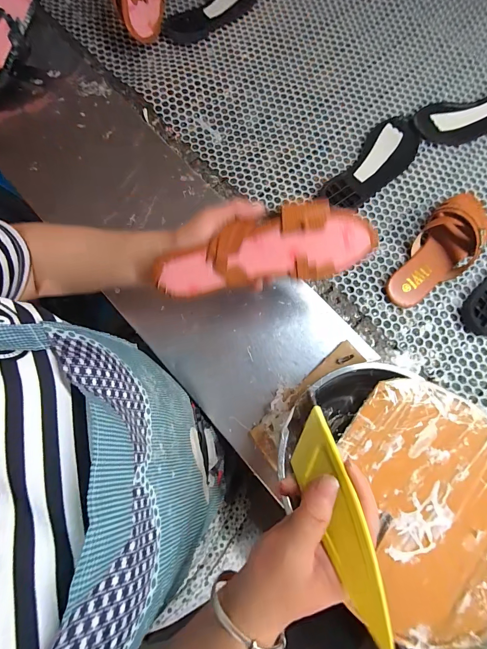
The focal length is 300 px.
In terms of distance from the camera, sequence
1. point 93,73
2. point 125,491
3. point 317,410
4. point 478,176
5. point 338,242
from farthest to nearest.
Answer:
1. point 93,73
2. point 478,176
3. point 338,242
4. point 317,410
5. point 125,491

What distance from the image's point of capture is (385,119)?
1.718ft

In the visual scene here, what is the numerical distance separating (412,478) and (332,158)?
19.62 inches

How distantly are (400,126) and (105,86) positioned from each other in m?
0.552

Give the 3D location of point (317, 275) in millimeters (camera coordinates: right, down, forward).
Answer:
(85, -59, 332)

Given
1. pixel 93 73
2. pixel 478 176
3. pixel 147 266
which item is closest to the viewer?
pixel 147 266

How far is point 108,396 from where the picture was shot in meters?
0.250

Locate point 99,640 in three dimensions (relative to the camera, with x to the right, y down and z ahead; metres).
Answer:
(-0.078, 0.172, 0.197)

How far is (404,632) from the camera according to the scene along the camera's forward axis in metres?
0.338

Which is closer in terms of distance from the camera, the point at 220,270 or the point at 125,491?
the point at 125,491

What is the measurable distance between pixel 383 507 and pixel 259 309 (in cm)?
27.8

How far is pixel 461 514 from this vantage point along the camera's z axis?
1.135 feet

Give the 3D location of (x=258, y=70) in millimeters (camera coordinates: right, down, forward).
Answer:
(32, -525, 563)

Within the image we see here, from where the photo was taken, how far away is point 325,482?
23.8 centimetres

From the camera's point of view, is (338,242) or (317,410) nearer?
(317,410)

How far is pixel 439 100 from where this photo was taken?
52.8cm

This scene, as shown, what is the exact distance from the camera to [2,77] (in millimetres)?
504

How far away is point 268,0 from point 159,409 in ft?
2.763

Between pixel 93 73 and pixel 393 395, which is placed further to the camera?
pixel 93 73

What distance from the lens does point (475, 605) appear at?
1.092 ft

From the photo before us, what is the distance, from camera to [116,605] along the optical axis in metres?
0.208

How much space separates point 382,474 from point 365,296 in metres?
0.246

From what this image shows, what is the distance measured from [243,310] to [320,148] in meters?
0.336
